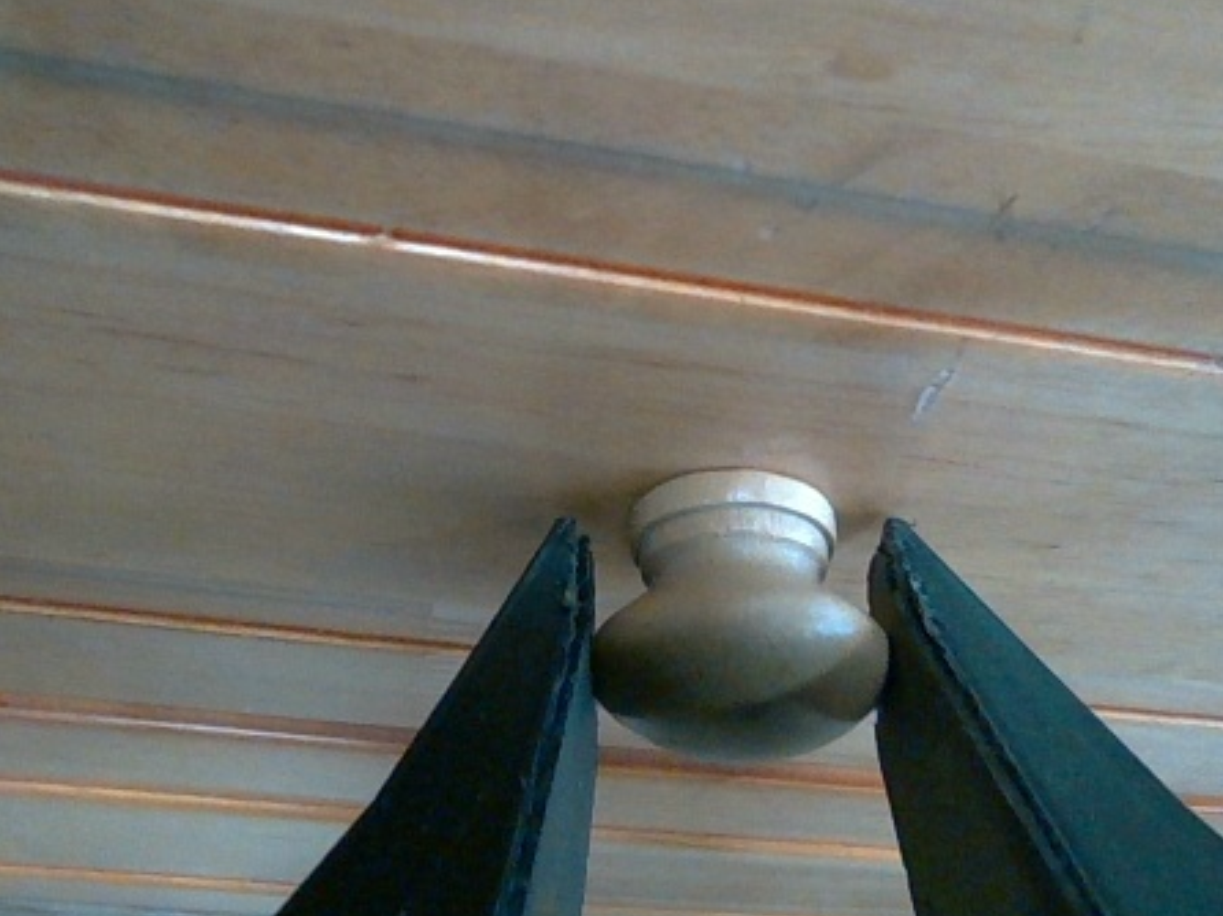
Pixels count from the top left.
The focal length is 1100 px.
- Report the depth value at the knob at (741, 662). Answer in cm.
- 8.3cm
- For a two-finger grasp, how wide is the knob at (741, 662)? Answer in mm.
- 21mm
